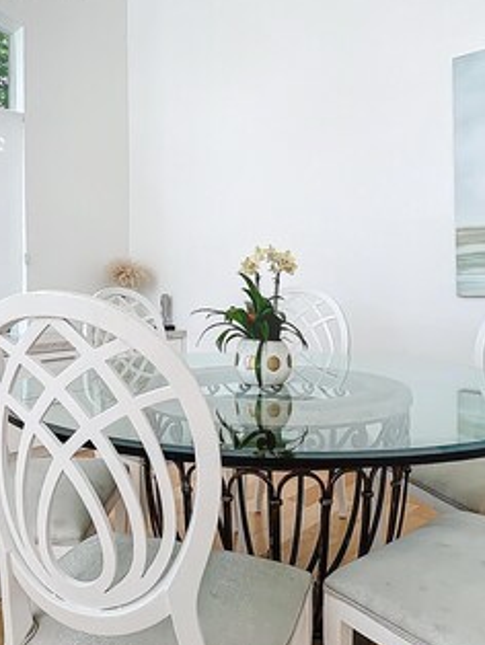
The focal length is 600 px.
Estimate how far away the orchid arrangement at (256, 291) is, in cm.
159.4
